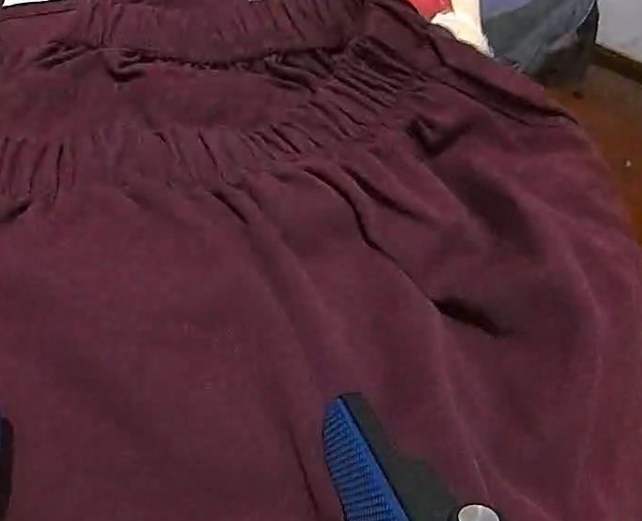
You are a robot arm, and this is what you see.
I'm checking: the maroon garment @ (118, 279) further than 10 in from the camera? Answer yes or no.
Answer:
No.
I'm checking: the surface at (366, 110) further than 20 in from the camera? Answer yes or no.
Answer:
No.
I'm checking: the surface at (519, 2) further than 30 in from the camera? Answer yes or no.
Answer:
Yes.
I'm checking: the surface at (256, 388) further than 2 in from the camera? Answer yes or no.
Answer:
Yes.
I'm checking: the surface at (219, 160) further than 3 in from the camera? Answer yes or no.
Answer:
Yes.
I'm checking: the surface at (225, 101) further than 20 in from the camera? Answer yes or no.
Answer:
No.
